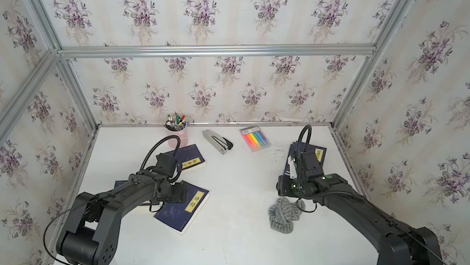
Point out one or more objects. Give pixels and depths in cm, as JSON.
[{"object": "grey black stapler", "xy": [221, 147], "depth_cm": 112.1}]
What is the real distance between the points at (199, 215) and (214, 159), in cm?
26.9
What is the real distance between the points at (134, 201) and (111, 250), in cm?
11.8
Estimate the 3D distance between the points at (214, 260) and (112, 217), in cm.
47.8
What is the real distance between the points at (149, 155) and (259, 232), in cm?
46.9
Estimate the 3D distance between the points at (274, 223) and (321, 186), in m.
0.34
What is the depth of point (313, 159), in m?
0.70
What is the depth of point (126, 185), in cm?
58.7
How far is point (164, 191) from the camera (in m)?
0.71
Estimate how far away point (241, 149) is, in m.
1.16
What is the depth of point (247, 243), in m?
0.88
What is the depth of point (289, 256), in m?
0.85
